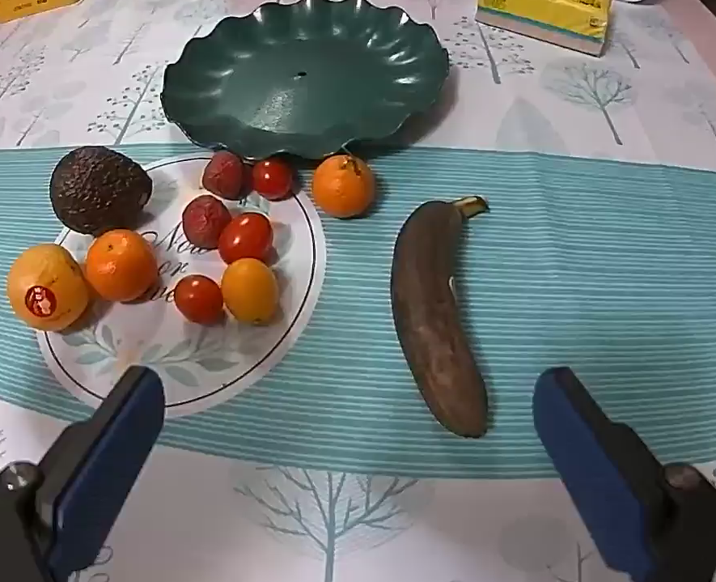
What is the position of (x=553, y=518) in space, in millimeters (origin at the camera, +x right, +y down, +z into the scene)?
(96, 115, 214)

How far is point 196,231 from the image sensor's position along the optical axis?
29.3cm

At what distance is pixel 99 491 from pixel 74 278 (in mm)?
221

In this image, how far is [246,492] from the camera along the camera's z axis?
0.230 m

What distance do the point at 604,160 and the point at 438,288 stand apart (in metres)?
0.197

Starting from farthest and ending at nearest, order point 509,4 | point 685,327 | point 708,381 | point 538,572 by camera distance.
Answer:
point 509,4 → point 685,327 → point 708,381 → point 538,572

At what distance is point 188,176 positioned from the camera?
1.136 ft

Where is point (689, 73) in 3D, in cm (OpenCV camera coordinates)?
(35.9, -22.0, 40.3)

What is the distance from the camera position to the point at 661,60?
414 mm

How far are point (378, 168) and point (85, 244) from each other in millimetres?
219

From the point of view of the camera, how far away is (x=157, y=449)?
9.46 inches

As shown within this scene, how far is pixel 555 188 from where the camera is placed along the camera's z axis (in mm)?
324

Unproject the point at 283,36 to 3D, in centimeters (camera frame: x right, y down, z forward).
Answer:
(-7.2, -24.5, 43.0)

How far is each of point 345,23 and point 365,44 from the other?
0.038 metres

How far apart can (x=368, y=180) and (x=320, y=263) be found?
59 millimetres

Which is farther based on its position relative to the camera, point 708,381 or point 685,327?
point 685,327

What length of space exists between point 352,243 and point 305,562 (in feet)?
0.619

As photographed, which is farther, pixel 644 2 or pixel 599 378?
pixel 644 2

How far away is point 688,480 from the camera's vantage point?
0.073 m

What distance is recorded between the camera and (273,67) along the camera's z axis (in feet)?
1.325

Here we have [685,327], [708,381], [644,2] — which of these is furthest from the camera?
[644,2]

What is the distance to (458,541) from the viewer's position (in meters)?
0.213

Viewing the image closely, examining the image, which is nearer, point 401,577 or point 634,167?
point 401,577
